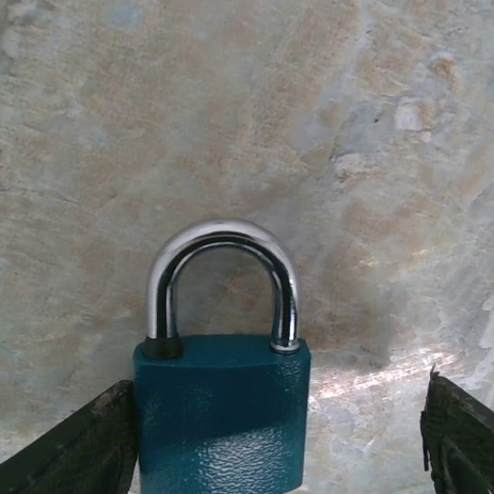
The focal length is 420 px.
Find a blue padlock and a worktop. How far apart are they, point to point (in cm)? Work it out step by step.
Blue padlock: at (221, 415), depth ≈ 8.3 cm
Worktop: at (415, 160), depth ≈ 9.3 cm
Gap in the image plane ≈ 6.8 cm
Depth gap = 9.3 - 8.3 = 1.0 cm
Distance = √(gap in the image plane² + depth gap²) = √(6.8² + 1.0²) = 6.9 cm
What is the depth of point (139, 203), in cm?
8.6
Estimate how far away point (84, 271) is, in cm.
8.8
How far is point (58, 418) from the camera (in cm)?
9.6
